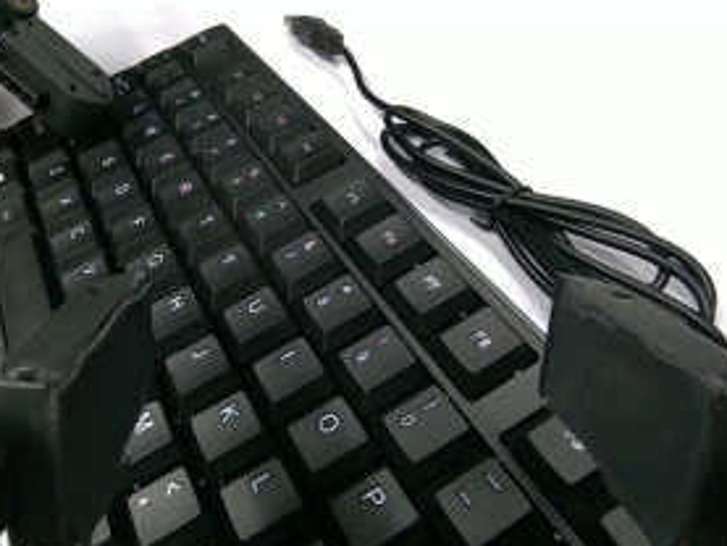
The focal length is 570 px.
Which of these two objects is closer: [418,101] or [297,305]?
[297,305]

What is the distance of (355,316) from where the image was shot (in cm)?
14.3

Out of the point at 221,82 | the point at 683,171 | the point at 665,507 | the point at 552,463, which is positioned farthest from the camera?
the point at 221,82

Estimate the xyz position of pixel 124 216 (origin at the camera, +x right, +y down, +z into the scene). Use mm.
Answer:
(-78, -18, 177)

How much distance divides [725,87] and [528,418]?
0.157m

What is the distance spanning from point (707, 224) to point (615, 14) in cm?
11.9

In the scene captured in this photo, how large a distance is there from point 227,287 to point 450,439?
0.070 metres

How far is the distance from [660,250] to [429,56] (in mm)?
133

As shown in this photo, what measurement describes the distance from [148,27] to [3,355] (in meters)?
0.211

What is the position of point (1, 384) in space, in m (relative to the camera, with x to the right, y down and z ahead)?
(-0.039, 0.012, 0.057)

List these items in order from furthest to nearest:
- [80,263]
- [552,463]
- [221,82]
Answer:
[221,82]
[80,263]
[552,463]

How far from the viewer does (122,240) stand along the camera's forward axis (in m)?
0.170

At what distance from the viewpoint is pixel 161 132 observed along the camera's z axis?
0.202 m

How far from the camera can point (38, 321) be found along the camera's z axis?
15.6cm

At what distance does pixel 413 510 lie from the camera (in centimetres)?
11.4

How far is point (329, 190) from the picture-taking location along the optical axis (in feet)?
0.578

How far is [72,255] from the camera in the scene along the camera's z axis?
0.555 feet

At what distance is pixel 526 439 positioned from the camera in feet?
0.395

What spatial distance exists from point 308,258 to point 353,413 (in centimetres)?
4.4

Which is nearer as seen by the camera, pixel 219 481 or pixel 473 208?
pixel 219 481

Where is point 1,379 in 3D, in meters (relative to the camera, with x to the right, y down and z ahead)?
(-0.039, 0.012, 0.057)

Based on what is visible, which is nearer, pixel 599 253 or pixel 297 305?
pixel 297 305

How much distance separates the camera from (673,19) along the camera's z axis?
0.242m
